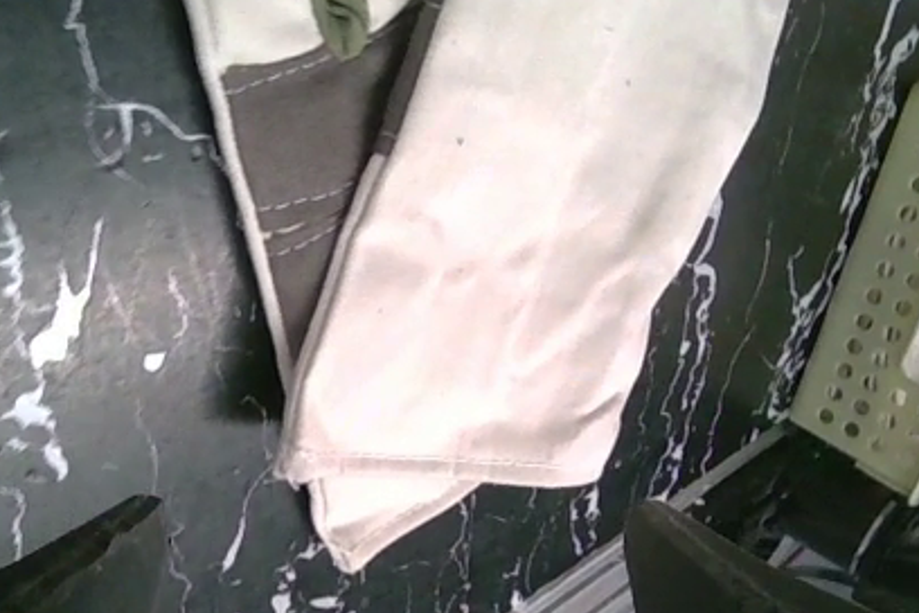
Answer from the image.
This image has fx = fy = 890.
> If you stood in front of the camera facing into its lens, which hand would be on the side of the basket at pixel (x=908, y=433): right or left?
left
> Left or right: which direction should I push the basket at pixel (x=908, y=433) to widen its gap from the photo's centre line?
right
